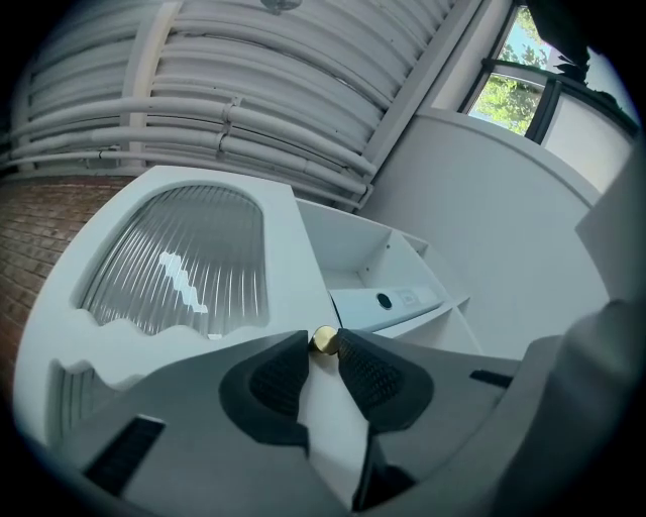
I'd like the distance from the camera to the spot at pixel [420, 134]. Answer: 0.970 m.
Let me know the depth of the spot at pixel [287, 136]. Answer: 0.790 m.
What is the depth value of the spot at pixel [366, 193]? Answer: 1.254 m.
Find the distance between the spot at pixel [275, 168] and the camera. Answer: 0.955 m.
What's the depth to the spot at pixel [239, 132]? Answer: 0.740 m.
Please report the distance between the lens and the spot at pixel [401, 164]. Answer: 1.137 m.
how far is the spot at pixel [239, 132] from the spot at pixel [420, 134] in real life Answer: 1.395 m.
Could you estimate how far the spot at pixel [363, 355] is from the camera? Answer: 0.074 m.
